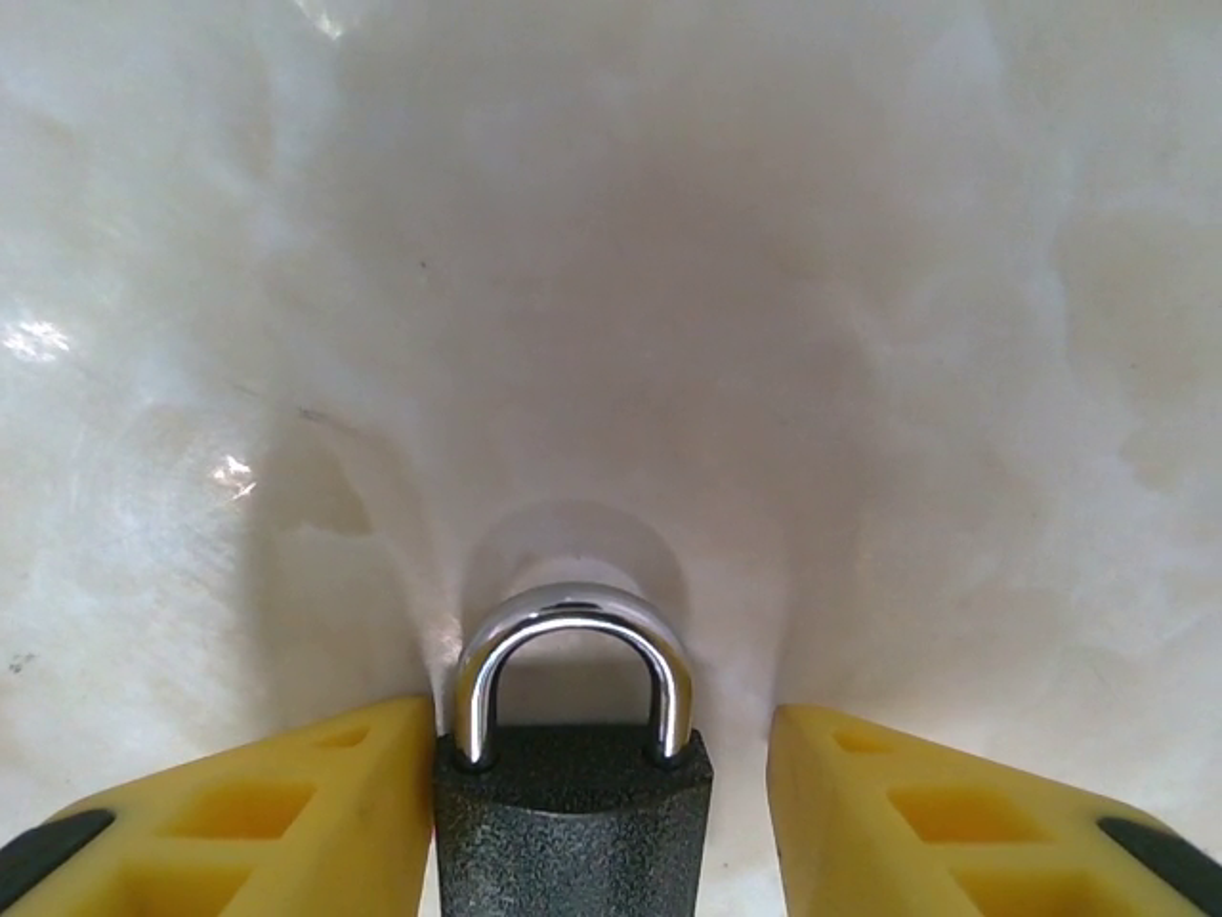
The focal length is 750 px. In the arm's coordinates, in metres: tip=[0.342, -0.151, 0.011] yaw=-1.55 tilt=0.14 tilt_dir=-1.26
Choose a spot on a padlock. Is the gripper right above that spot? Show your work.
Padlock: at (571, 812)
Spot straight below the gripper: (604, 739)
Gap right in the image: about -0.006 m
Gap up in the image: about 0.001 m
Image right, in the arm's axes = (cos(yaw), sin(yaw)) = (cos(-1.55), sin(-1.55)) = (0.021, -1.000)
Image up, in the arm's axes = (-sin(yaw), cos(yaw)) = (1.000, 0.021)
Move = gap right * image right + gap up * image up = -0.006 * (0.021, -1.000) + 0.001 * (1.000, 0.021) = (0.001, 0.006) m
New position = tip + move = (0.342, -0.151) + (0.001, 0.006) = (0.343, -0.145) m
Length of the move = sqrt(0.001^2 + 0.006^2) = 0.006 m
Lined up (within 0.02 m)? 0.006 < 0.02, so yes
